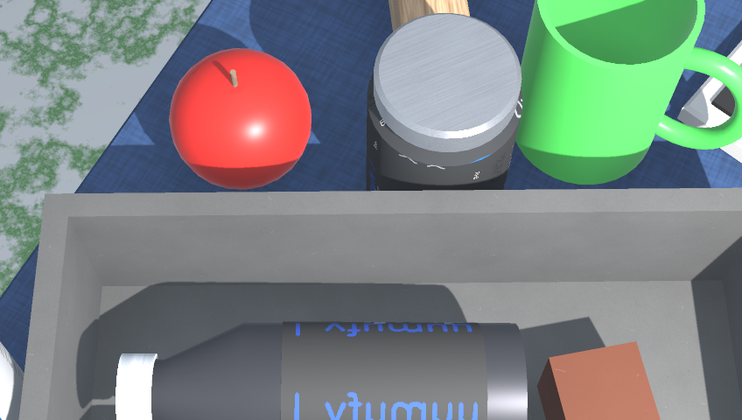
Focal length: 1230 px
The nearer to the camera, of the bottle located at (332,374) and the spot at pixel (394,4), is the bottle located at (332,374).
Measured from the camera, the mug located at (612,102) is 51.2 cm away.
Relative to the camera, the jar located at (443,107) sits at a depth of 47.6 cm.
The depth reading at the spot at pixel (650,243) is 51.7 cm.
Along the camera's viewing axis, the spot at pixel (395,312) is 54.6 cm out.
